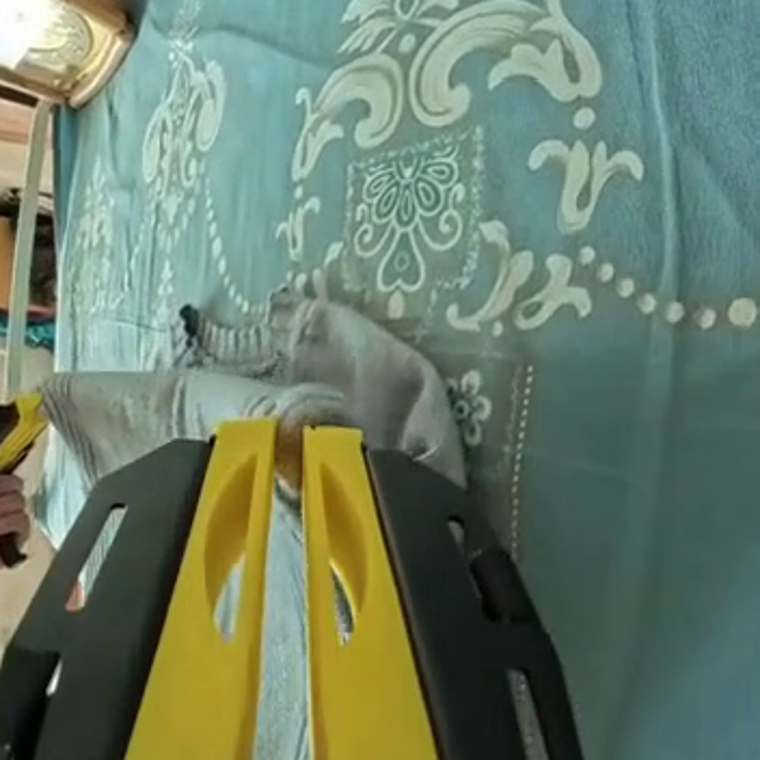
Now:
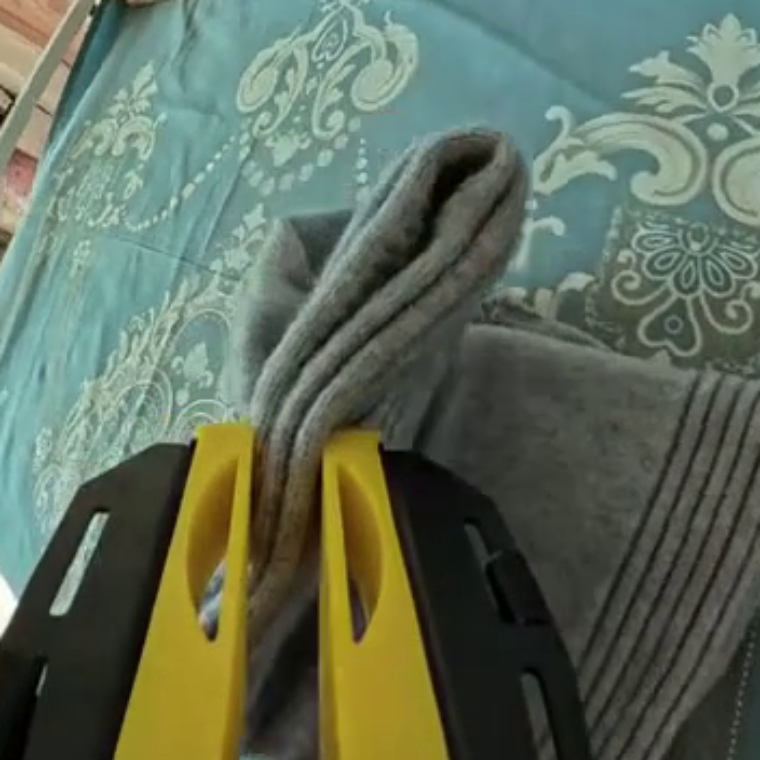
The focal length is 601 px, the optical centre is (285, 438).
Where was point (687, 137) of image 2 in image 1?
[385, 64]
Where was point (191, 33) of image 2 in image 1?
[113, 120]
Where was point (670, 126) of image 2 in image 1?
[372, 61]
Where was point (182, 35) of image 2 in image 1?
[109, 124]
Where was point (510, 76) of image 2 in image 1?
[272, 76]
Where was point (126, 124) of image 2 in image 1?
[95, 216]
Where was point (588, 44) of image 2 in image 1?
[314, 13]
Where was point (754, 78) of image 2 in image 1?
out of view
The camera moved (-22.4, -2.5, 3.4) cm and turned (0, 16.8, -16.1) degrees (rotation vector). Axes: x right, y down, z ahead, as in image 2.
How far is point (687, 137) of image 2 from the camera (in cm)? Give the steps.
In image 1: (385, 64)
Lens distortion: too large to triangulate
Depth by eye ≈ 29.7 cm
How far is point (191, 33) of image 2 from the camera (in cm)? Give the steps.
In image 1: (113, 120)
Lens distortion: too large to triangulate
Depth by eye ≈ 72.6 cm
